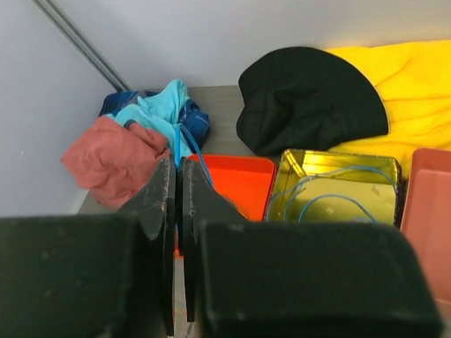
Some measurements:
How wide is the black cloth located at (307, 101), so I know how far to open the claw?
Roughly 22.0 cm
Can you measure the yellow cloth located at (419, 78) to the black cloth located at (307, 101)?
Roughly 16.6 cm
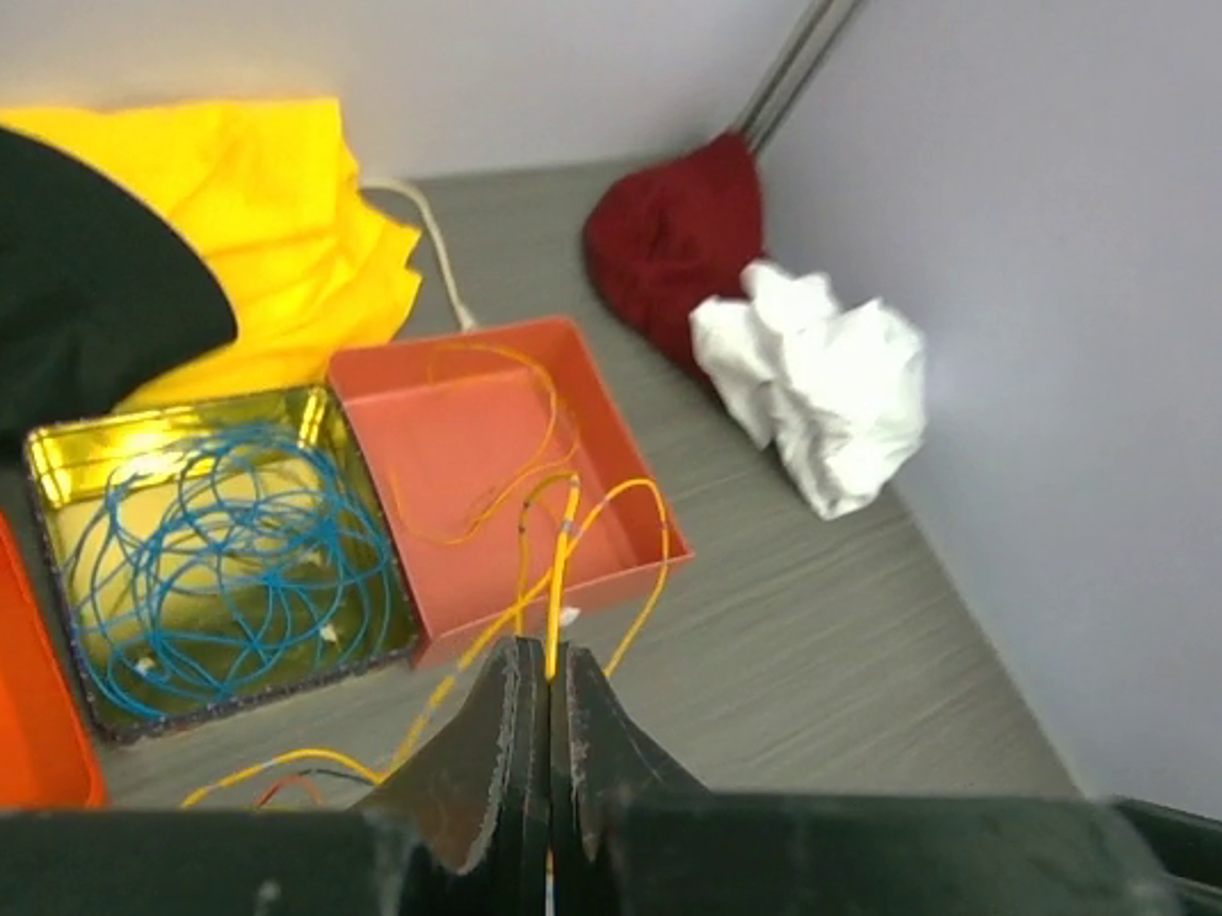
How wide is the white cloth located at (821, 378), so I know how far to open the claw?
Roughly 19.2 cm
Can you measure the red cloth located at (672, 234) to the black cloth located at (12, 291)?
Roughly 48.6 cm
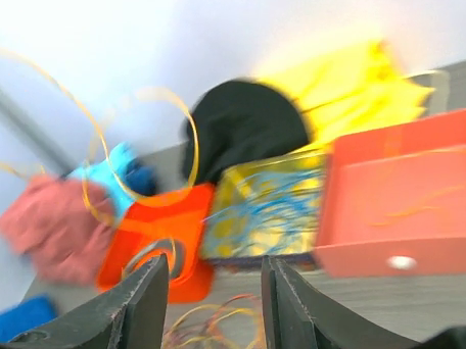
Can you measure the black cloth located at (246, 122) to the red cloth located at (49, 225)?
Roughly 38.7 cm
